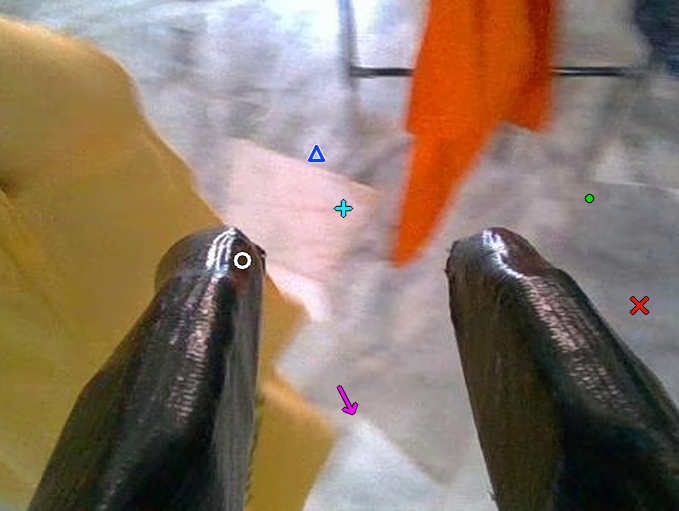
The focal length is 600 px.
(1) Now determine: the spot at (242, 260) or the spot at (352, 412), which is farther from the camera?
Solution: the spot at (352, 412)
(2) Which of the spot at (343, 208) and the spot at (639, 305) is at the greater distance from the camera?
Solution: the spot at (343, 208)
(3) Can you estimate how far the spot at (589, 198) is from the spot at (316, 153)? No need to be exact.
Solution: 49 cm
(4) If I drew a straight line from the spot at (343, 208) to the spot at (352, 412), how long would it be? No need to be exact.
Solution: 36 cm
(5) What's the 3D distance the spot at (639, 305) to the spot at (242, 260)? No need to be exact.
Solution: 92 cm
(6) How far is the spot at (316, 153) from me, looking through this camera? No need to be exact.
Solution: 112 cm
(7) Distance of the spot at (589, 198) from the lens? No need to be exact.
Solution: 98 cm
